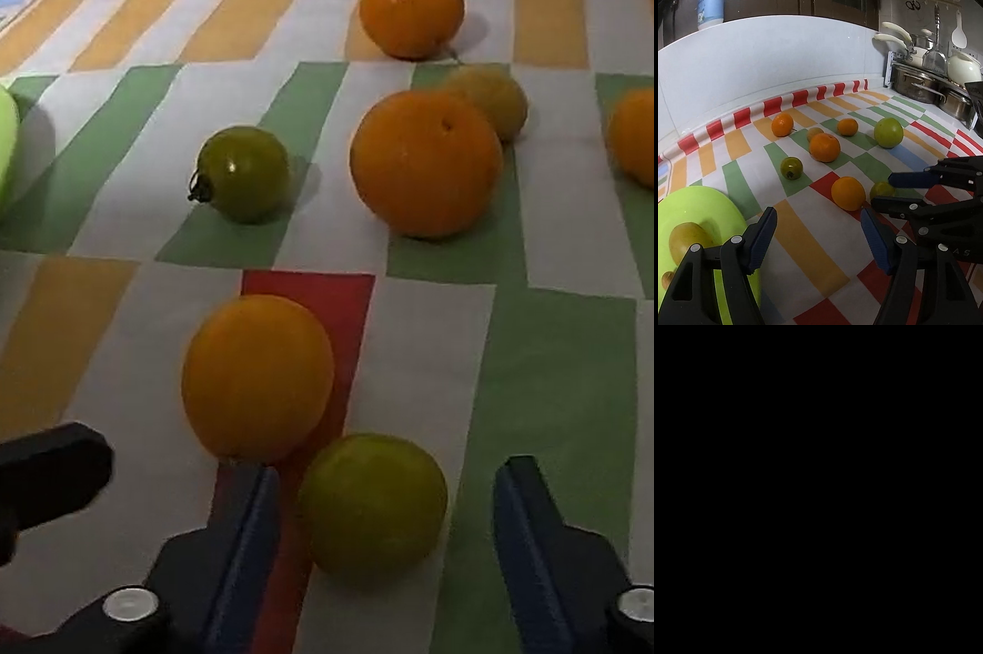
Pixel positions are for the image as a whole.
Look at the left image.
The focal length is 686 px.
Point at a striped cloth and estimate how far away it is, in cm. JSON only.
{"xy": [598, 370], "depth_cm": 15.8}
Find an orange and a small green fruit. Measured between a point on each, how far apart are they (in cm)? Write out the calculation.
Orange: pixel (258, 376), depth ≈ 13.4 cm
Small green fruit: pixel (372, 505), depth ≈ 11.8 cm
Offset in the image plane ≈ 3.1 cm
Depth offset = 13.4 - 11.8 = 1.6 cm
Total distance = sqrt(offset in the image plane^2 + depth offset^2) = sqrt(3.1^2 + 1.6^2) = 3.5 cm
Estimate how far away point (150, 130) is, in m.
0.241
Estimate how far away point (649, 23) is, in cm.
27.6
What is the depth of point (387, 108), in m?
0.180
